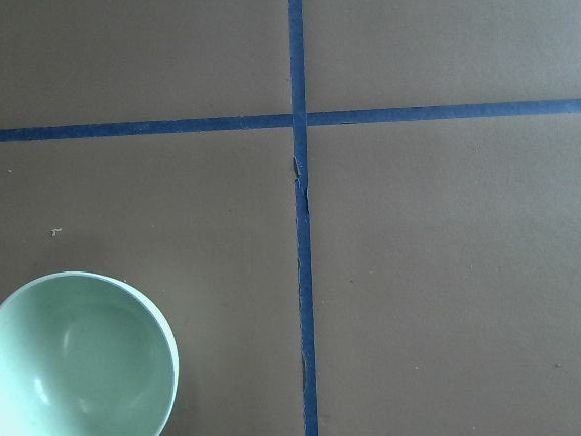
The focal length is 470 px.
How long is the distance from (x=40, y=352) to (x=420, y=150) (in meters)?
0.320

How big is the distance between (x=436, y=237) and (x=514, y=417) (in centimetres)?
14.8

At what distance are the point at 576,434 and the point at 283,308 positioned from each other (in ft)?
0.787

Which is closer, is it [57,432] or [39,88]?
[57,432]

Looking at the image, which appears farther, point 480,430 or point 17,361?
point 480,430

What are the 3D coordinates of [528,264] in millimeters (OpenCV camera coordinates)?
(178, 35, 351)

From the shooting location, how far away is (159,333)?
1.138ft

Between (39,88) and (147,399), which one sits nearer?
(147,399)

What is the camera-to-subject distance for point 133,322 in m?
0.352

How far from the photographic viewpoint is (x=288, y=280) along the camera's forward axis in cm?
35.7

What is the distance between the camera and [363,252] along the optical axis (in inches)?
13.98

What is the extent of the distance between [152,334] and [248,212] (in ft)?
0.383

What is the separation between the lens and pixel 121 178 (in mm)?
362

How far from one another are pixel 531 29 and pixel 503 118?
70 mm

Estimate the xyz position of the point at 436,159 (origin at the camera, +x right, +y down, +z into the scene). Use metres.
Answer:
(0.110, -0.044, 0.353)

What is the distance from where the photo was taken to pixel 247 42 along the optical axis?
359mm

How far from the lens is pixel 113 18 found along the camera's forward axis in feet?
1.190

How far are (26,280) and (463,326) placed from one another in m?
0.341

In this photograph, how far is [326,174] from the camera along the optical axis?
356 millimetres

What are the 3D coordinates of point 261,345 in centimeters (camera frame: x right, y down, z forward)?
(-2.2, 9.8, 35.8)

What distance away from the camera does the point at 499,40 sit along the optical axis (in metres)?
0.352
